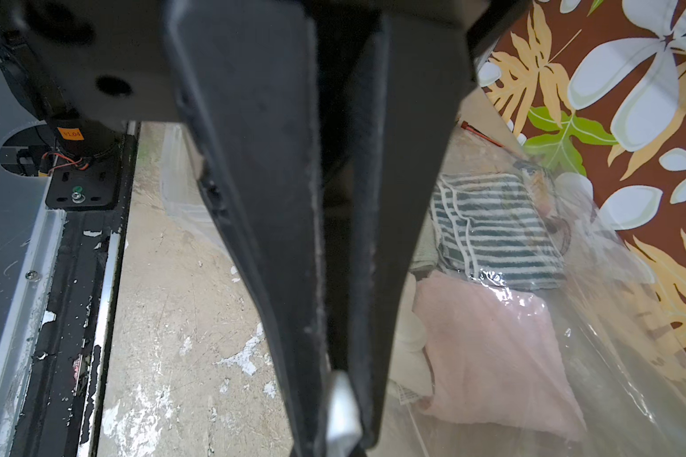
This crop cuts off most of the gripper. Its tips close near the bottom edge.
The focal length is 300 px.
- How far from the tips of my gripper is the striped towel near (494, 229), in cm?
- Roughly 42.7 centimeters.
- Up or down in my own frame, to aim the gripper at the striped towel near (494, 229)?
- Down.
